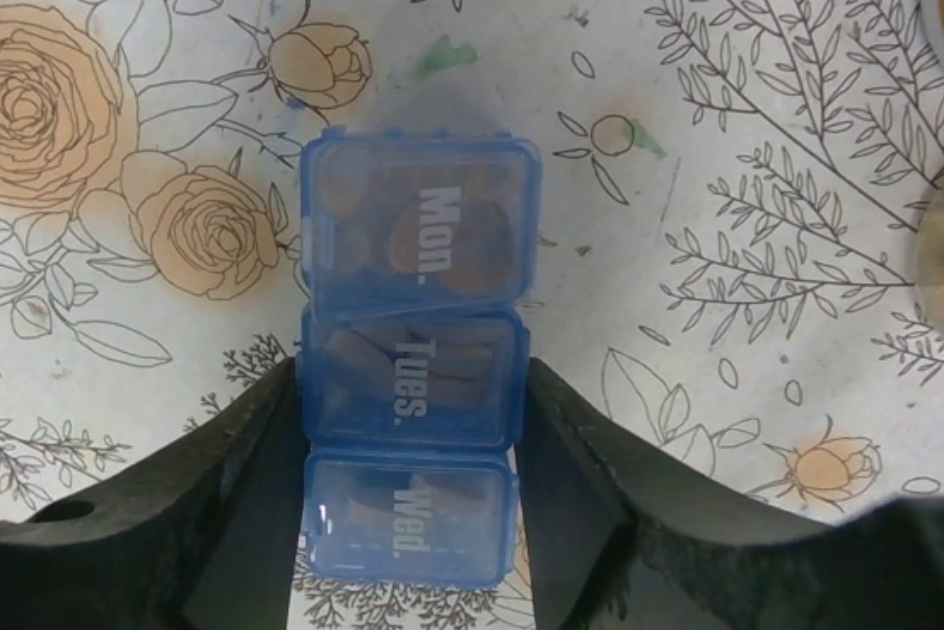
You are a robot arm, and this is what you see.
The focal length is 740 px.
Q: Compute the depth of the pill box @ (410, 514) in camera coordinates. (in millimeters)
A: 129 millimeters
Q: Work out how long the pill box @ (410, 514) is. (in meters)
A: 0.037 meters
